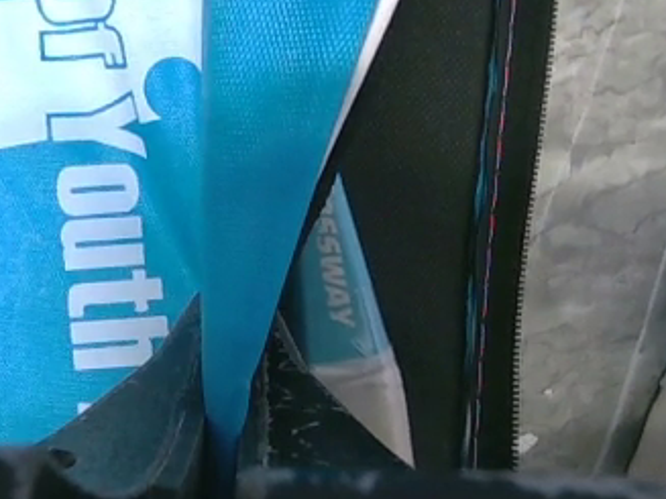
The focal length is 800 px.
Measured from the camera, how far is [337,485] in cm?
3.4

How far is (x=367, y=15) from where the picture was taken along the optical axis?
0.335 ft

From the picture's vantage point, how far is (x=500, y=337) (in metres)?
0.202

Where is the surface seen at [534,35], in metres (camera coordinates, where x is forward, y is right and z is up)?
(0.191, 0.048, 0.051)

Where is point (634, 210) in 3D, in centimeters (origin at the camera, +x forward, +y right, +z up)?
(22.5, 8.2, 1.1)

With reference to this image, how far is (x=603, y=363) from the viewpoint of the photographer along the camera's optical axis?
227 mm

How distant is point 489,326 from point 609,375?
50 millimetres

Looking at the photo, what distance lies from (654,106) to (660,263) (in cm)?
4.4

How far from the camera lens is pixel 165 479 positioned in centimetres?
7.1

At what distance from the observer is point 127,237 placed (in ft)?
0.523

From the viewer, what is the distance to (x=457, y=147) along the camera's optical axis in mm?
188

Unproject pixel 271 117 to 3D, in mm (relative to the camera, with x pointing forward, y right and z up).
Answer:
(105, -8, 18)

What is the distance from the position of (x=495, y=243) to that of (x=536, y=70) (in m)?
0.042

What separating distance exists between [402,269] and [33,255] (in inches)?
3.31

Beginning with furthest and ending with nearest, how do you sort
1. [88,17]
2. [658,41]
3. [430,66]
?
[658,41]
[430,66]
[88,17]

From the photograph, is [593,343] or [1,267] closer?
[1,267]

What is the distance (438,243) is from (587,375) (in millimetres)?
66

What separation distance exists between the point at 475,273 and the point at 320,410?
0.108 meters

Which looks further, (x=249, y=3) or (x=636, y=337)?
(x=636, y=337)

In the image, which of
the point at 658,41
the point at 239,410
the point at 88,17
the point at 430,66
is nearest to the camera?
the point at 239,410

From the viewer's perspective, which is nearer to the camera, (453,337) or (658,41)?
(453,337)

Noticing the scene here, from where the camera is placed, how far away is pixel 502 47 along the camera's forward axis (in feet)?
0.615

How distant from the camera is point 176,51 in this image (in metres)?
0.160
